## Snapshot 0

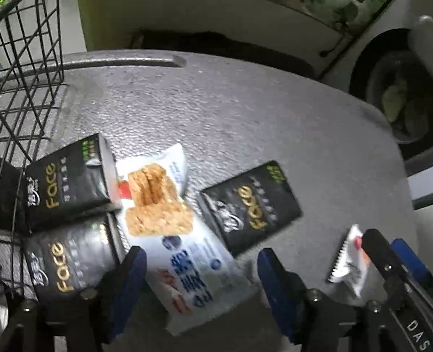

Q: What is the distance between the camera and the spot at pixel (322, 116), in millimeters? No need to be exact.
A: 225 mm
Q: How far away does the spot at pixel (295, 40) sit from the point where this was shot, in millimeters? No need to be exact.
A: 664 mm
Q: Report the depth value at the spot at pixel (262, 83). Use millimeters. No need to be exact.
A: 215 mm
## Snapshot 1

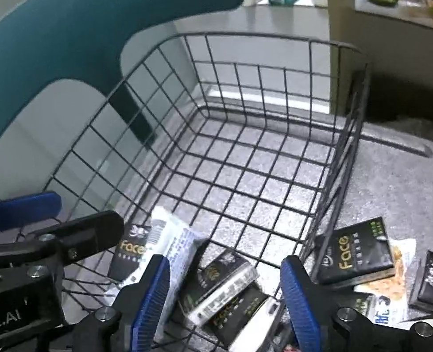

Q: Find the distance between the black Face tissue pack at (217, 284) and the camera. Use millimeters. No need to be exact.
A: 187 mm
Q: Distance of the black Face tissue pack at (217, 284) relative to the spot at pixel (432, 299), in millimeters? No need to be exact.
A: 184 mm
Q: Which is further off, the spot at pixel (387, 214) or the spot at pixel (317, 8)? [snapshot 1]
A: The spot at pixel (317, 8)
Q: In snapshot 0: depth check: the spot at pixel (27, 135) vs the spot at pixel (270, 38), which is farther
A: The spot at pixel (270, 38)
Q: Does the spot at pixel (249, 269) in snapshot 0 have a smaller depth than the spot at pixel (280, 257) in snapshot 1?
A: Yes
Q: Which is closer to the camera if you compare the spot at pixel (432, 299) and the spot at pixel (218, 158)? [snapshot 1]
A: The spot at pixel (432, 299)
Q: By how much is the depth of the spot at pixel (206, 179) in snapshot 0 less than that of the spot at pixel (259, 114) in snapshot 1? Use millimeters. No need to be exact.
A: 178 mm
